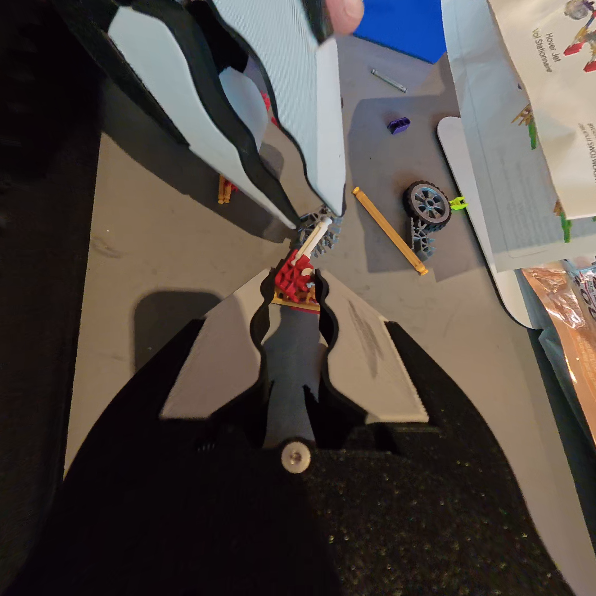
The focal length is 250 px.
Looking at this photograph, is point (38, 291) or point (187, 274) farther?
point (187, 274)

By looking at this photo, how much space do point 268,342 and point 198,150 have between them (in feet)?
0.344

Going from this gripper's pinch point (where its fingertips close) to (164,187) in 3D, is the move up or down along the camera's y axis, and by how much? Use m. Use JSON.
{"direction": "up", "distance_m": 0.056}

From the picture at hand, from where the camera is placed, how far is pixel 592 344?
0.638 feet

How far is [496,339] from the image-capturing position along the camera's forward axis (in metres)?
0.198

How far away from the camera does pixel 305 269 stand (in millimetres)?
137

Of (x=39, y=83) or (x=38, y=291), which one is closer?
(x=38, y=291)

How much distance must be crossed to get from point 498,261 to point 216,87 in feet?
0.590

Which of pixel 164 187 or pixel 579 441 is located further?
pixel 579 441

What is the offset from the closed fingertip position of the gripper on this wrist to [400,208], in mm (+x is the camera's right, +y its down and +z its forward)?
(86, -61, 59)

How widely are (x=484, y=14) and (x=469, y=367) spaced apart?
0.227 m

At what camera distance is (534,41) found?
0.098 m

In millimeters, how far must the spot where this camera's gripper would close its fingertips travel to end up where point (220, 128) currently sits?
81

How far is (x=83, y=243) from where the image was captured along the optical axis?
136mm

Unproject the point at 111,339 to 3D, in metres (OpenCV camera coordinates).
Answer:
(-0.097, 0.021, 0.130)

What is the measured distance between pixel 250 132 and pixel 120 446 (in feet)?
0.422

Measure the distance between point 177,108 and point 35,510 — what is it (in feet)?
0.556

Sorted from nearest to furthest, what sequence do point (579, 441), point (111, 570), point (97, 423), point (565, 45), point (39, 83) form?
point (111, 570) < point (97, 423) < point (565, 45) < point (39, 83) < point (579, 441)

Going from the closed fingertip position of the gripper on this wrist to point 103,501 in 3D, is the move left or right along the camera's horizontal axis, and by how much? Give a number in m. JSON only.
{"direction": "left", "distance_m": 0.038}

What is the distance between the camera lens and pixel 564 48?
0.095 meters

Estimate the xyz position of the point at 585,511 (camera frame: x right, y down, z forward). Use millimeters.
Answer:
(200, 149, 174)

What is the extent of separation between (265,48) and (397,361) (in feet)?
0.357

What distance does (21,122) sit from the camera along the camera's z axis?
0.127 m

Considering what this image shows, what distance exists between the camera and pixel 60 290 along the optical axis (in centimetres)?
12.0

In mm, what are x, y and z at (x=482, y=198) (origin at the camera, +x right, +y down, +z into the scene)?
(122, -65, 165)

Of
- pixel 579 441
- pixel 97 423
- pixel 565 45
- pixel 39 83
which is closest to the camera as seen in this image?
pixel 97 423

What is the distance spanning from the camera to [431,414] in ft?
0.210
